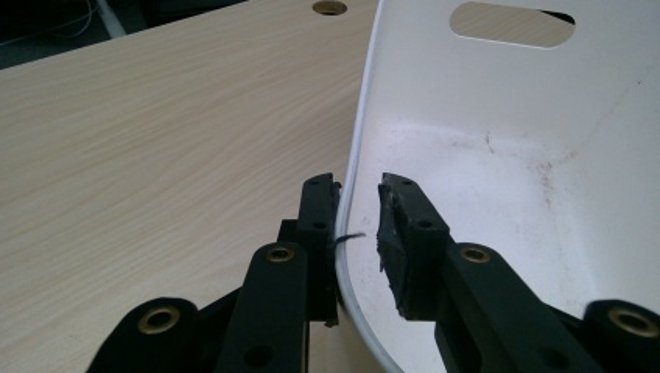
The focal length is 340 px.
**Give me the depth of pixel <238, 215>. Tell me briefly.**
Looks like 10.0in.

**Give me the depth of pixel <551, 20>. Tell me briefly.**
Looks like 18.9in.

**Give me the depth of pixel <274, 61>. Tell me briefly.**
Looks like 15.4in.

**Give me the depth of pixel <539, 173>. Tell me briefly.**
Looks like 11.1in.

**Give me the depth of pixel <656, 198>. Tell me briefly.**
Looks like 8.4in.

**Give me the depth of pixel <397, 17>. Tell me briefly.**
Looks like 10.2in.

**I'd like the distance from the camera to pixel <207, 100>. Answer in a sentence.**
Pixel <207, 100> sits about 13.4in away.

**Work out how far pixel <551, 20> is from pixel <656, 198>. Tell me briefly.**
Close to 14.8in.

